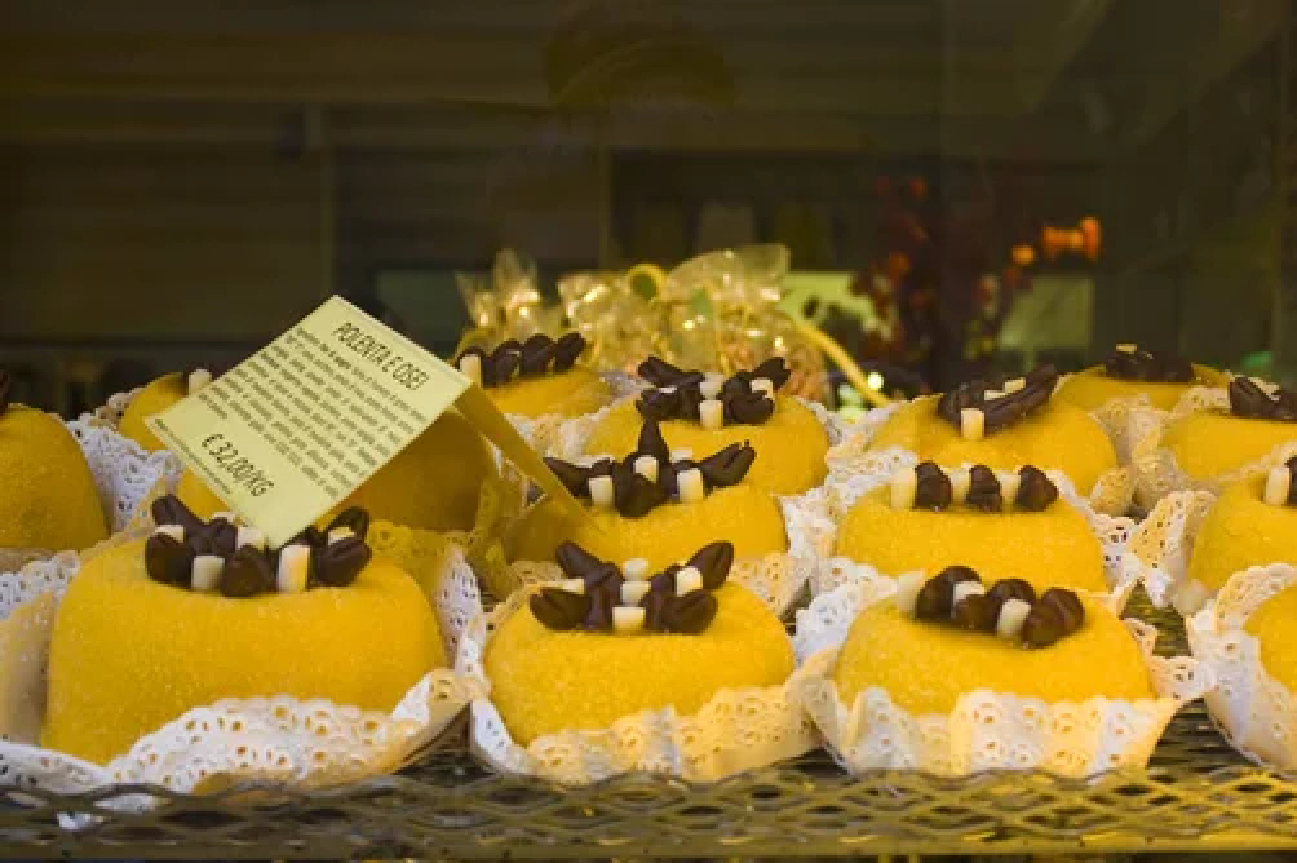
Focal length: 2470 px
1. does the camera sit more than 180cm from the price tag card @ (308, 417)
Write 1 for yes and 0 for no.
0
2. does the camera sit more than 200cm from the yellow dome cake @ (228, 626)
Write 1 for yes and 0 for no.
0
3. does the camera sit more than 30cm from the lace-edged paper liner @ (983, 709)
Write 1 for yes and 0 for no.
1
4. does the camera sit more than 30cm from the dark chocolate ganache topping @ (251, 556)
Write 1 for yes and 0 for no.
1
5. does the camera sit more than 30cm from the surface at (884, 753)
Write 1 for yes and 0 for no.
1
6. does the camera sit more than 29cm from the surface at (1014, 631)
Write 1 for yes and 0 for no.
1
